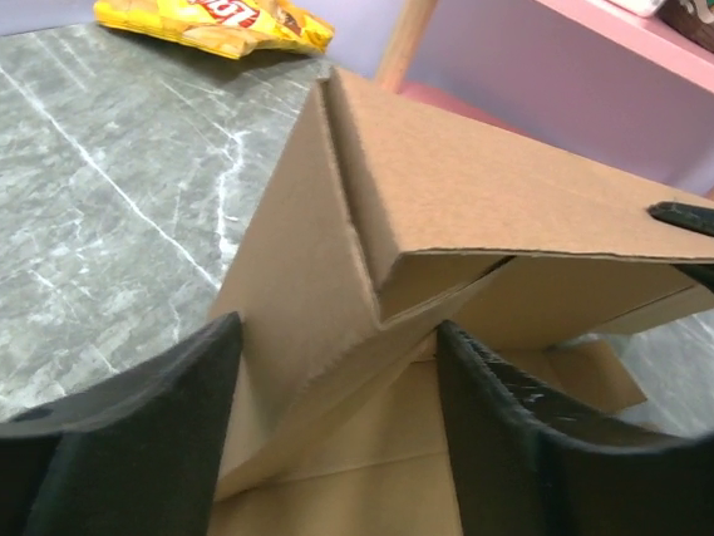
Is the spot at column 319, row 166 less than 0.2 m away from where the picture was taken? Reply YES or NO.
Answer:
YES
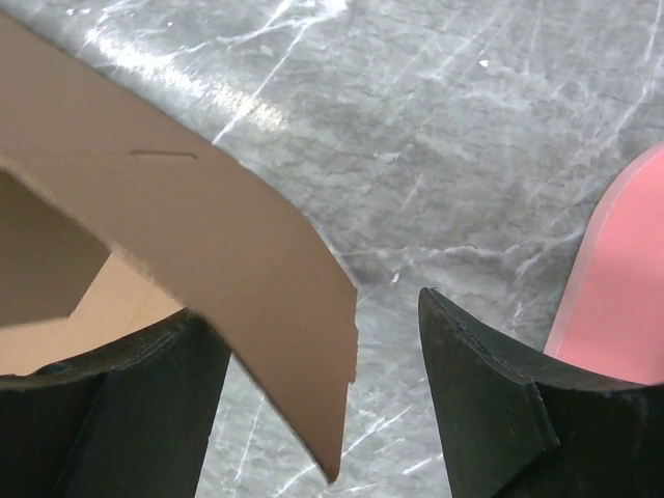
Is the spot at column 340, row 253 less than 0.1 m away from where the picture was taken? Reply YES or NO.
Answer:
NO
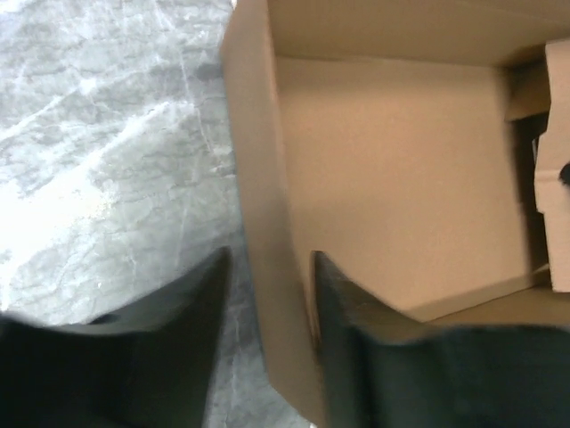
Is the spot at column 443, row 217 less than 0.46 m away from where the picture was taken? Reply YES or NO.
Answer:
YES
